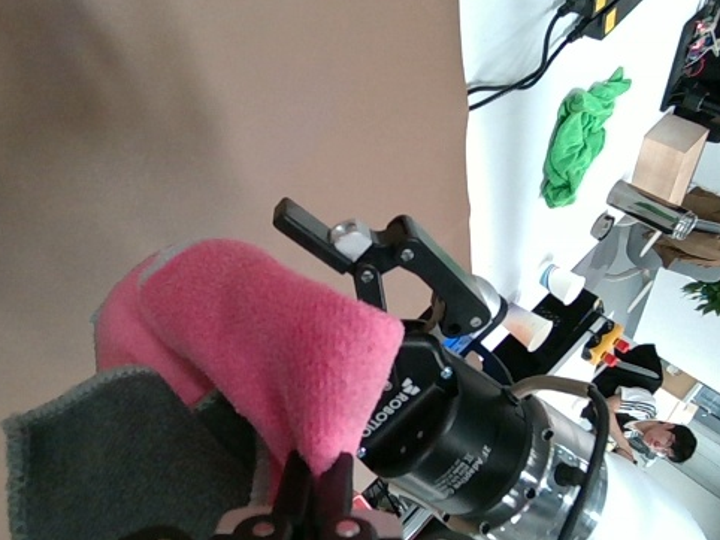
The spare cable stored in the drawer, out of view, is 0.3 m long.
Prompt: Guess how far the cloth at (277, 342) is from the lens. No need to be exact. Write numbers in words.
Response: one hundred sixty-two millimetres

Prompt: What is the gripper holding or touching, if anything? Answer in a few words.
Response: A pink and grey cloth

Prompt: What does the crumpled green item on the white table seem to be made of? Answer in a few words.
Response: Soft fabric

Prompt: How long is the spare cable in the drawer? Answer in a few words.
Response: 0.3 m

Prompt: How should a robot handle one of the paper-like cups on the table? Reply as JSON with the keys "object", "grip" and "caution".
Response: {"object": "cup", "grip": "gentle, around the sides", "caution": "avoid squeezing hard, and keep it upright once lifted in case it holds liquid"}

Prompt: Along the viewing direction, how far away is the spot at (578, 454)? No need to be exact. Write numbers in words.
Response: two hundred ninety-four millimetres

